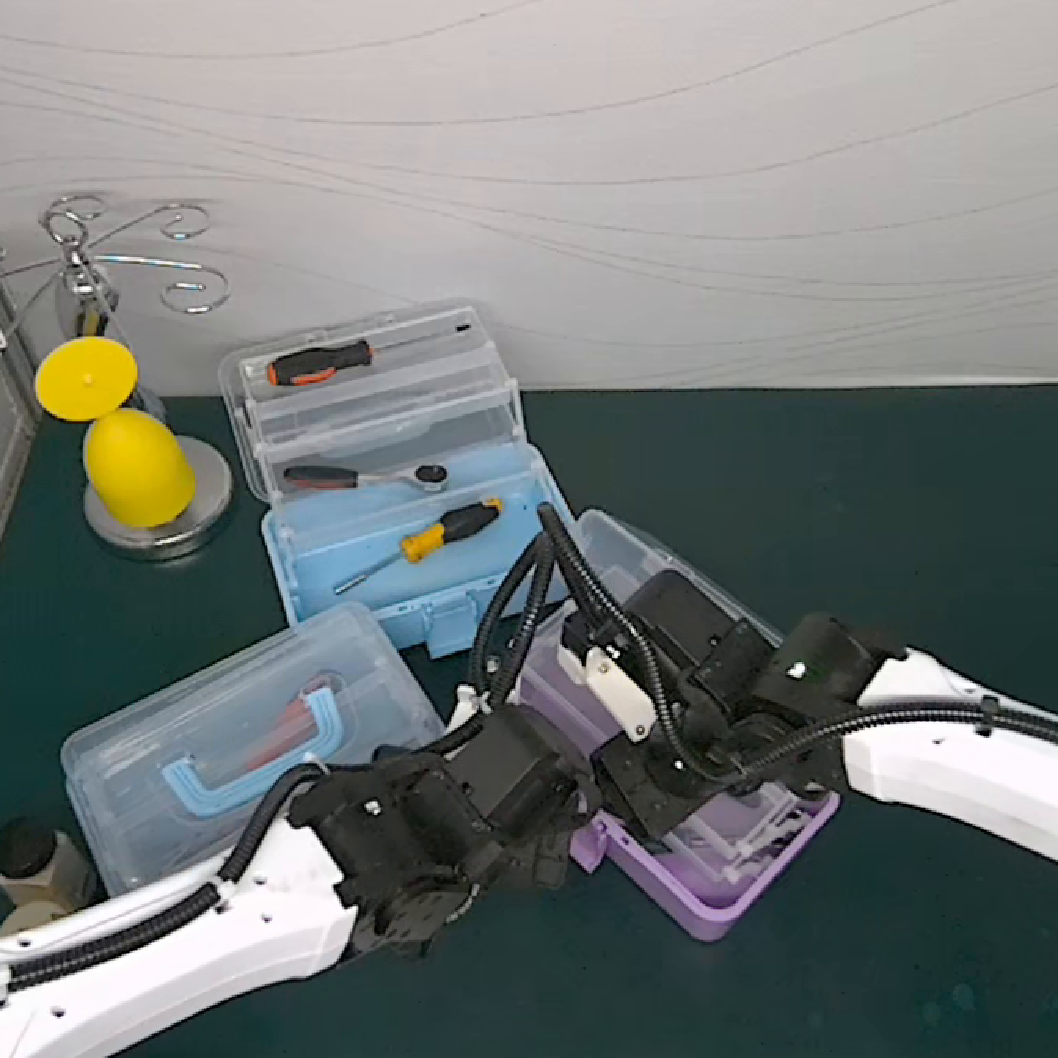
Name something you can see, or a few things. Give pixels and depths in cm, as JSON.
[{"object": "yellow handled screwdriver", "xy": [454, 525], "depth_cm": 109.0}, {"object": "orange black screwdriver in lid", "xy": [295, 369], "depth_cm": 104.1}, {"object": "wire hook rack", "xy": [90, 262], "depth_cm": 91.8}, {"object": "yellow cone on metal stand", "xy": [148, 487], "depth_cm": 96.4}]
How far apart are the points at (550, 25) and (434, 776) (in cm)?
62.6
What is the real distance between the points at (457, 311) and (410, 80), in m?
0.229
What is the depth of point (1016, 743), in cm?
52.3
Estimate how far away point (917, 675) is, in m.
0.569
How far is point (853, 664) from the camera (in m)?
0.585
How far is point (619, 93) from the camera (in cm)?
98.8
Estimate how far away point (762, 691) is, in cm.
58.4
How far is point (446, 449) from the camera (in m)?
1.100
